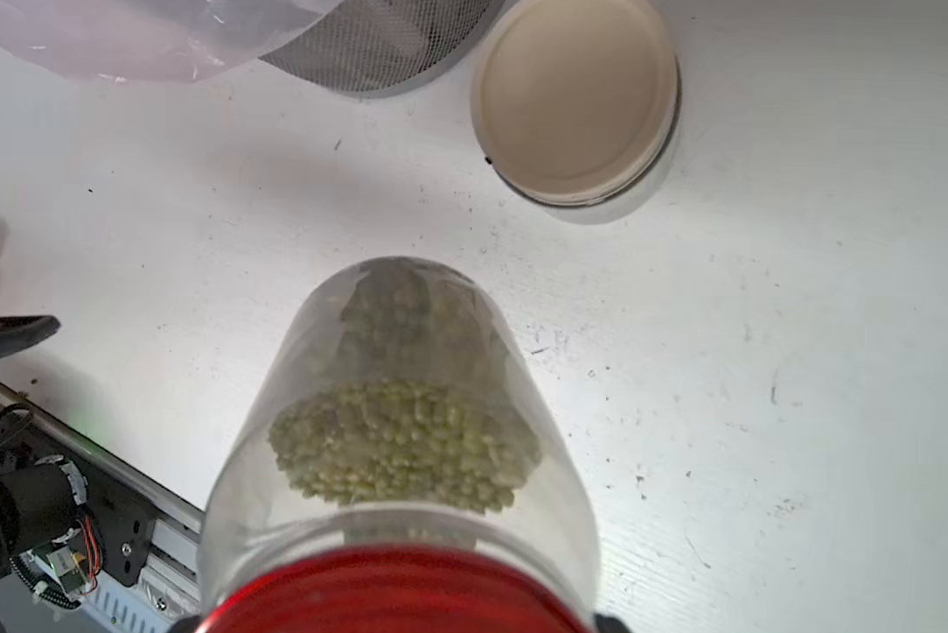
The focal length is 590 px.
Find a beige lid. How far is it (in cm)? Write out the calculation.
Position in the image: (573, 92)
Endpoints: (472, 91), (677, 91)
Apparent size = 677 − 472 = 205 px
Actual size ≈ 7.8 cm
Distance = focal length × actual size ÷ apparent size = 590 × 7.8 ÷ 205 = 22.4 cm
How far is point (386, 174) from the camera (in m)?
0.395
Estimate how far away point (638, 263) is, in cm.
33.2
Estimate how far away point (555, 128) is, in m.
0.237
